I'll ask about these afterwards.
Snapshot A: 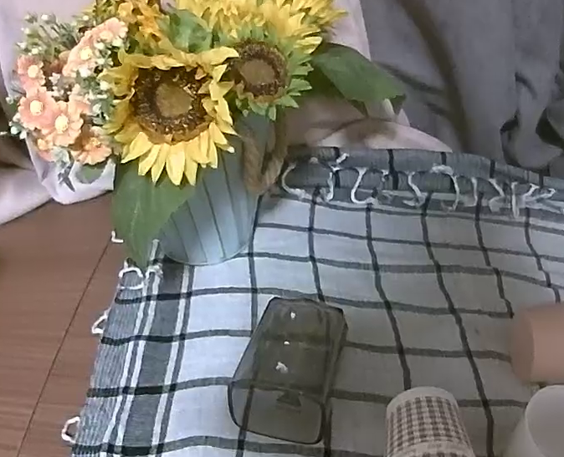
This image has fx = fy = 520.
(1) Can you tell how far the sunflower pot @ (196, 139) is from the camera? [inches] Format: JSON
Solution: {"value_in": 13.1}
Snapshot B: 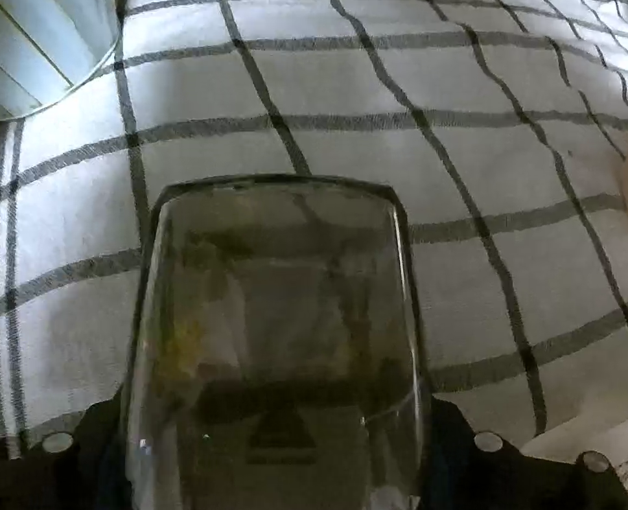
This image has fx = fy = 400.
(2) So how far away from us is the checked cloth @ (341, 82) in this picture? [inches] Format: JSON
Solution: {"value_in": 6.4}
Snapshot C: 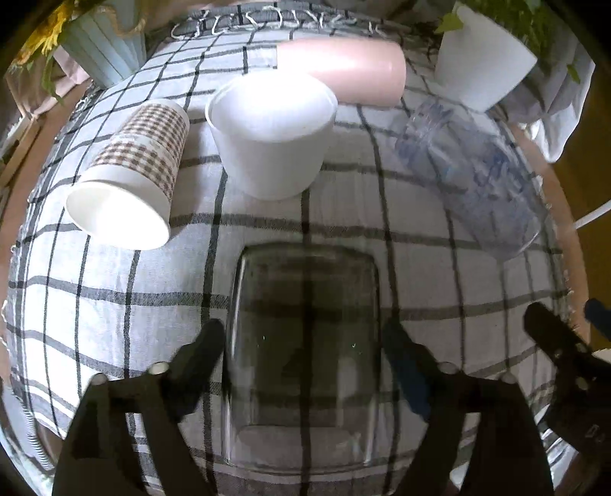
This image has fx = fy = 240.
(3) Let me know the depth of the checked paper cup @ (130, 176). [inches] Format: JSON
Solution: {"value_in": 3.4}
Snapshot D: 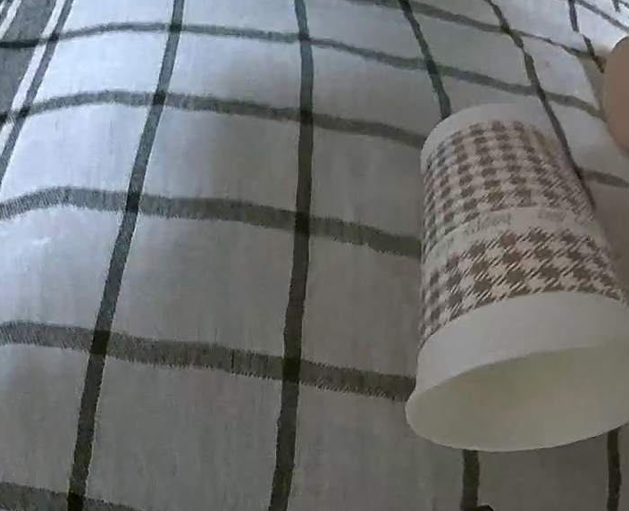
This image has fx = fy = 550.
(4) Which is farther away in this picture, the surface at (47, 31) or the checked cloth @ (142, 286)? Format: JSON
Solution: {"value": "surface at (47, 31)"}
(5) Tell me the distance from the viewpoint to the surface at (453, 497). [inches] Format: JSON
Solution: {"value_in": 6.0}
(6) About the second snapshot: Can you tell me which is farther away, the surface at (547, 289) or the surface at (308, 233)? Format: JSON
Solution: {"value": "surface at (547, 289)"}
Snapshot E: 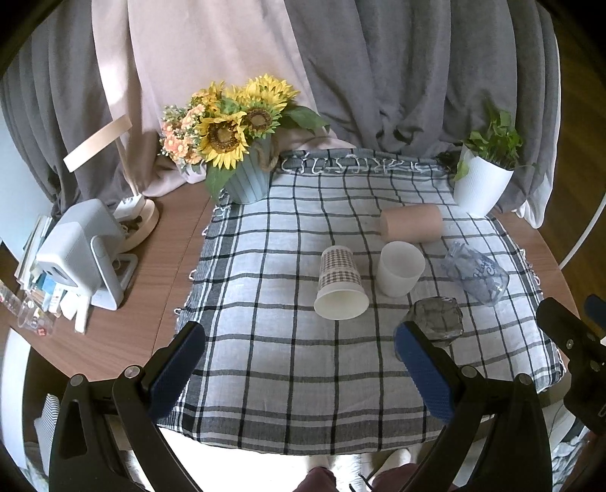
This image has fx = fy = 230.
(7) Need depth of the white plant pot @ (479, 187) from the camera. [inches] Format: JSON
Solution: {"value_in": 15.2}
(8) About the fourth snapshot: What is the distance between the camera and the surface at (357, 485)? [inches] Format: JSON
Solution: {"value_in": 6.0}
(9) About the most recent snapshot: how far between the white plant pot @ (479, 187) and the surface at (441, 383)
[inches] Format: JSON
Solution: {"value_in": 20.3}
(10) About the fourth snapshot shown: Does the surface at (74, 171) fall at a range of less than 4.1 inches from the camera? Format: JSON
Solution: {"value": false}
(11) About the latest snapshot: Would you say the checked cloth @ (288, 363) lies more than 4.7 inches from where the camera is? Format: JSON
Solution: {"value": true}
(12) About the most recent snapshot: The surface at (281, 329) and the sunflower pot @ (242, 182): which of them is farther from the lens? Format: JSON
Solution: {"value": "sunflower pot @ (242, 182)"}
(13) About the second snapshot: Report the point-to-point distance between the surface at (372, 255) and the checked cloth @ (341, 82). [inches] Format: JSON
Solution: {"value_in": 4.3}
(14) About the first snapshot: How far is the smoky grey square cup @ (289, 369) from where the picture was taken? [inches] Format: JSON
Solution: {"value_in": 15.1}
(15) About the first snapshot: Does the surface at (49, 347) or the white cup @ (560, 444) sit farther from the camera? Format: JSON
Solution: {"value": "surface at (49, 347)"}
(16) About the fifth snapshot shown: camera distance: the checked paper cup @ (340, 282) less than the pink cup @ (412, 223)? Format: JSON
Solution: {"value": true}
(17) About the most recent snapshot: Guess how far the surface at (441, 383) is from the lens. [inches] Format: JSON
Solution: {"value_in": 2.4}
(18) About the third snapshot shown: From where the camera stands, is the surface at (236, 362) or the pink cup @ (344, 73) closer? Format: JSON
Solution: {"value": "surface at (236, 362)"}
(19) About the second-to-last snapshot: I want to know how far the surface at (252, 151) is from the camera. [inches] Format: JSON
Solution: {"value_in": 8.1}
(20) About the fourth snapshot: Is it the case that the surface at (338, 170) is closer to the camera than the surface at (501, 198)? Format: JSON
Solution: {"value": false}
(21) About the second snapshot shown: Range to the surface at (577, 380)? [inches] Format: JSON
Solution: {"value_in": 4.8}
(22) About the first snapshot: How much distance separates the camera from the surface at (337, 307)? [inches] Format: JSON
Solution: {"value_in": 17.4}
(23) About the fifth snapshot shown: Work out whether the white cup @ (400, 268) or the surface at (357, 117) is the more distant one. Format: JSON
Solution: {"value": "surface at (357, 117)"}
